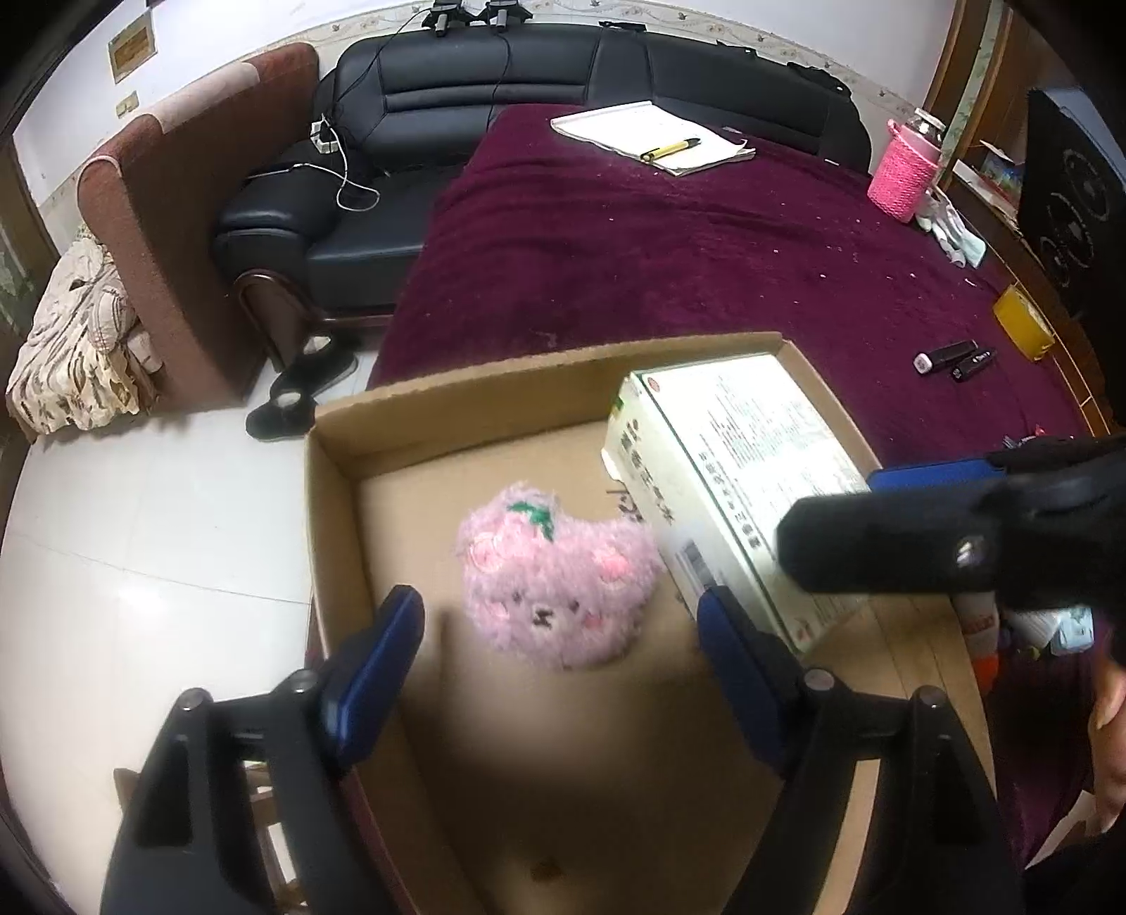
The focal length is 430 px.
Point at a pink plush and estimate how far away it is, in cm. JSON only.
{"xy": [557, 578], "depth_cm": 11.2}
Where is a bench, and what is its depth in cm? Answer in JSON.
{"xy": [704, 268], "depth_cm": 25.5}
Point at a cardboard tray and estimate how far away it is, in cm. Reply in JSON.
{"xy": [331, 493], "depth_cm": 12.9}
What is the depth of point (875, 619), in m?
0.15
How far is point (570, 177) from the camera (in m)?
0.30
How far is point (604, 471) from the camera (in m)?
0.17
